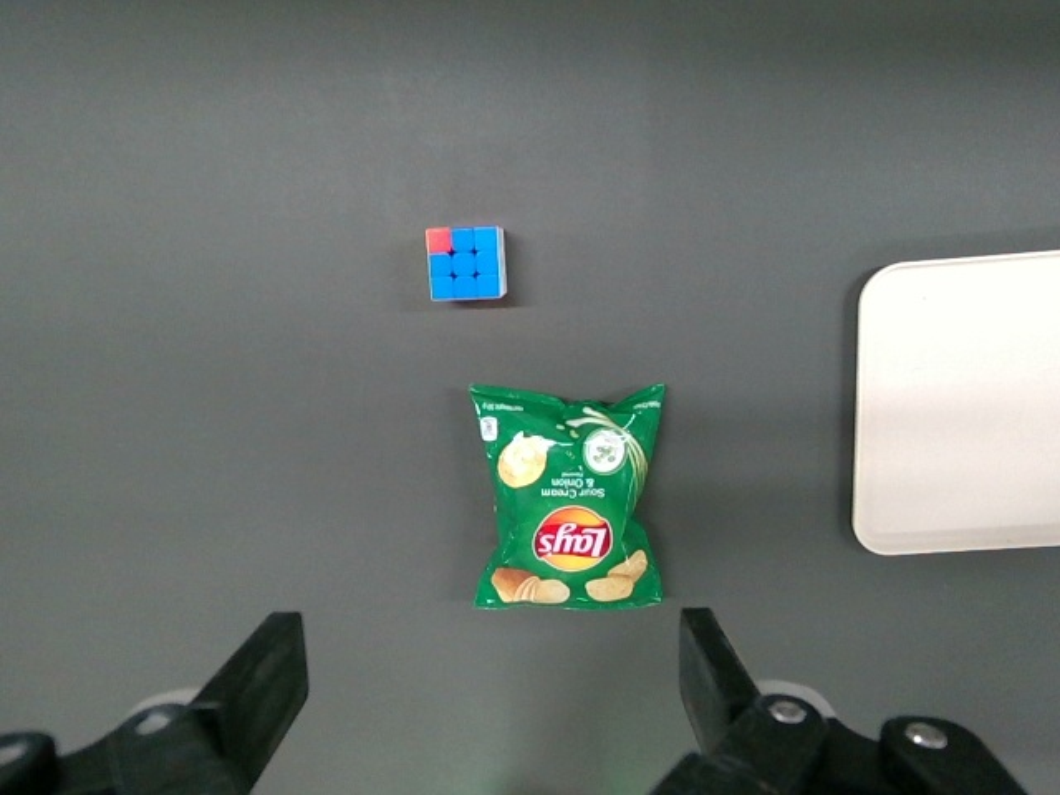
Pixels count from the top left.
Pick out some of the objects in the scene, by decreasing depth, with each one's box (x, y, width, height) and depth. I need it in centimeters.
1. white tray: [853, 252, 207, 303], 56.3 cm
2. green chip bag: [470, 384, 196, 226], 53.3 cm
3. rubik's cube: [426, 227, 81, 74], 49.9 cm

